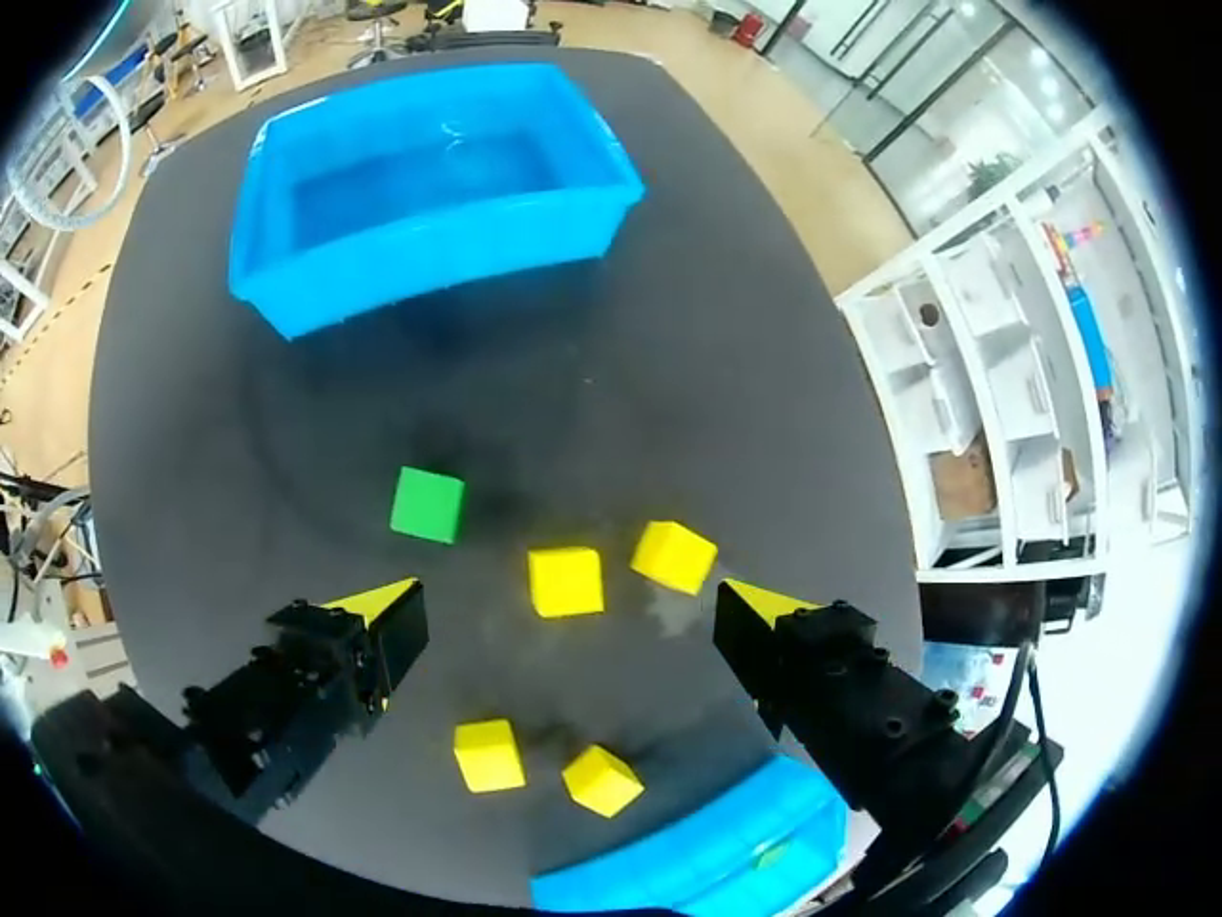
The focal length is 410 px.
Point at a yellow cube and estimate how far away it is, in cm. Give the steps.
Position in the image: (568, 583)
Endpoints: (529, 585), (601, 579)
Apparent size = √((601 − 529)² + (585 − 579)²) = 72 px
Actual size ≈ 3.4 cm
Distance = focal length × actual size ÷ apparent size = 410 × 3.4 ÷ 72 = 19.4 cm
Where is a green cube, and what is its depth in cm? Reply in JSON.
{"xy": [430, 501], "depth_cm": 17.4}
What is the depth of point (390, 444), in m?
0.201
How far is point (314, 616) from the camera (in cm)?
6.4
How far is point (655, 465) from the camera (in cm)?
23.0
